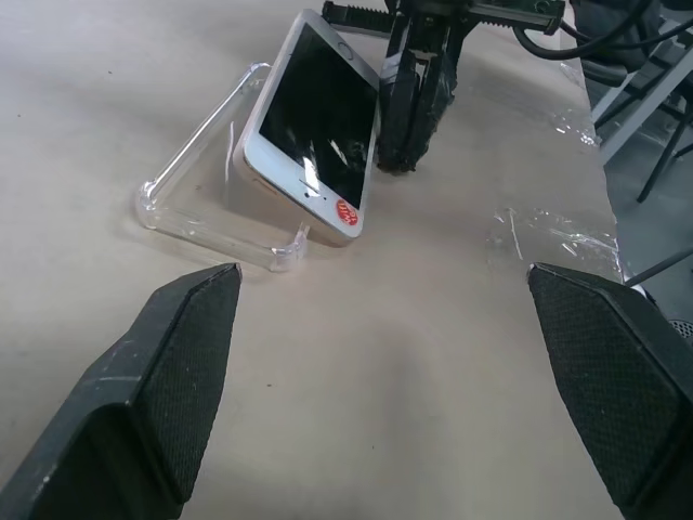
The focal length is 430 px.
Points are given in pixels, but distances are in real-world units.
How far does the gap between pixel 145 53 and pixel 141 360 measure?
0.627 ft

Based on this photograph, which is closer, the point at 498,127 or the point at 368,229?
the point at 368,229

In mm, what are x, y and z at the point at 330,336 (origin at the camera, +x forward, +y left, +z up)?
(134, 5, -23)

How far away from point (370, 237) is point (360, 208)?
0.041ft

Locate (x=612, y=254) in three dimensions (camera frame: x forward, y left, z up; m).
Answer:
(0.204, -0.128, 0.004)

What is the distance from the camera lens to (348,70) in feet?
0.650

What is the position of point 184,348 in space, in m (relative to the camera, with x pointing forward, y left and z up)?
(0.069, 0.026, -0.014)

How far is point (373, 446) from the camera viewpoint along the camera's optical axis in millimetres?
116

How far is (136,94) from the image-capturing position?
17.9cm

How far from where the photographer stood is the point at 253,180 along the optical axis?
14.5 centimetres

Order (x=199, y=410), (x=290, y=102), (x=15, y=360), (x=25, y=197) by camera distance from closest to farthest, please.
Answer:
(x=199, y=410) → (x=15, y=360) → (x=25, y=197) → (x=290, y=102)

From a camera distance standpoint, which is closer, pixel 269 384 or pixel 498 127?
pixel 269 384

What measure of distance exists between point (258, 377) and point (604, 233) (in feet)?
0.617

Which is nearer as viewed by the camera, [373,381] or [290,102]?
[373,381]

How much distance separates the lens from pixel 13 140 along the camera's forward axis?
147mm

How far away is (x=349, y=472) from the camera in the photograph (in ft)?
0.361

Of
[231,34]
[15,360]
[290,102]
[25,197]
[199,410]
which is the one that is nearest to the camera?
[199,410]

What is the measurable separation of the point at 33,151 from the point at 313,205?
0.326 ft

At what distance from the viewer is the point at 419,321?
0.484ft

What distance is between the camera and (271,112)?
15.5 cm

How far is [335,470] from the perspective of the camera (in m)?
0.109

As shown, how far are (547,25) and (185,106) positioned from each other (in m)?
0.162

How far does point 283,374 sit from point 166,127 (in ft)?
0.370
